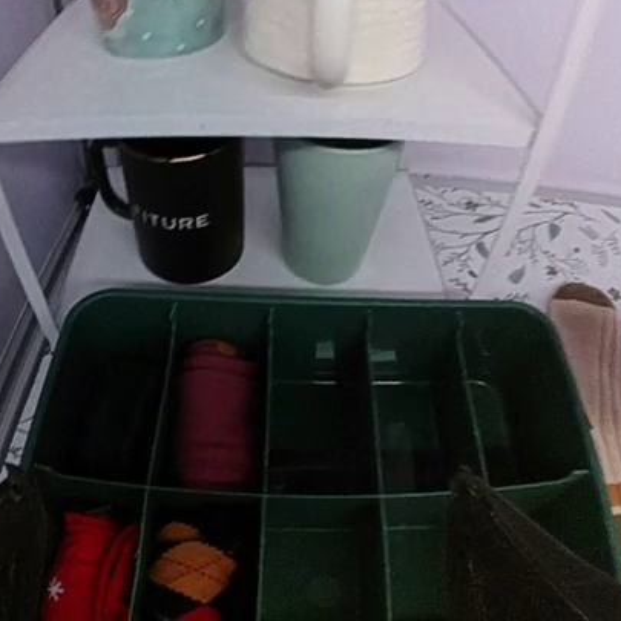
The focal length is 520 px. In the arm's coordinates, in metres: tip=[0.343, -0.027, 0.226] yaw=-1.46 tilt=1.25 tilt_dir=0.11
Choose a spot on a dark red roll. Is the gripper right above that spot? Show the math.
Dark red roll: at (215, 413)
Spot straight below the gripper: (240, 608)
Error right in the image ≈ -0.014 m
Error up in the image ≈ 0.109 m
Image right, in the arm's axes = (cos(yaw), sin(yaw)) = (cos(-1.46), sin(-1.46)) = (0.111, -0.994)
Image up, in the arm's axes = (-sin(yaw), cos(yaw)) = (0.994, 0.111)
Move = error right × image right + error up × image up = -0.014 × (0.111, -0.994) + 0.109 × (0.994, 0.111) = (0.107, 0.026) m
New position = tip + move = (0.343, -0.027) + (0.107, 0.026) = (0.450, -0.001) m
Length of the move = √(0.107² + 0.026²) = 0.110 m
Lined up (within 0.02 m)? 0.110 ≥ 0.02, so no
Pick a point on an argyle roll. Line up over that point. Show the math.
Argyle roll: at (189, 568)
Spot straight below the gripper: (240, 608)
Error right in the image ≈ -0.025 m
Error up in the image ≈ 0.019 m
Image right, in the arm's axes = (cos(yaw), sin(yaw)) = (cos(-1.46), sin(-1.46)) = (0.111, -0.994)
Image up, in the arm's axes = (-sin(yaw), cos(yaw)) = (0.994, 0.111)
Move = error right × image right + error up × image up = -0.025 × (0.111, -0.994) + 0.019 × (0.994, 0.111) = (0.016, 0.027) m
New position = tip + move = (0.343, -0.027) + (0.016, 0.027) = (0.359, 0.000) m
Length of the move = √(0.016² + 0.027²) = 0.031 m
Lined up before moving (within 0.02 m)? 0.031 ≥ 0.02, so no
